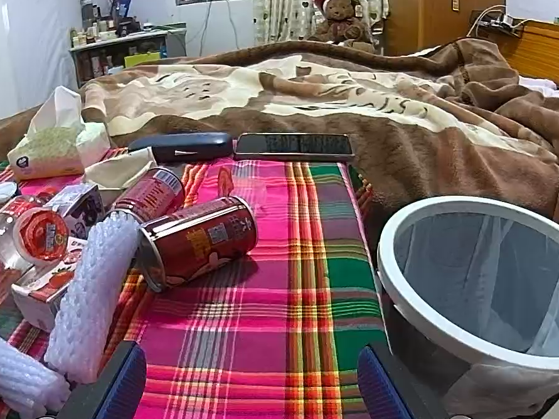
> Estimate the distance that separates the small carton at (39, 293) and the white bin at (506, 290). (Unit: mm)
Around 455 mm.
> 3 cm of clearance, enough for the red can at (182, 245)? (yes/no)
No.
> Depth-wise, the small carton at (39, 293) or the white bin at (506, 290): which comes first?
The small carton is closer.
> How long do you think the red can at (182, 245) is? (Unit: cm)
Roughly 9 cm at its longest.
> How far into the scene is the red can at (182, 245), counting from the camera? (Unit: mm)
About 255 mm from the camera.
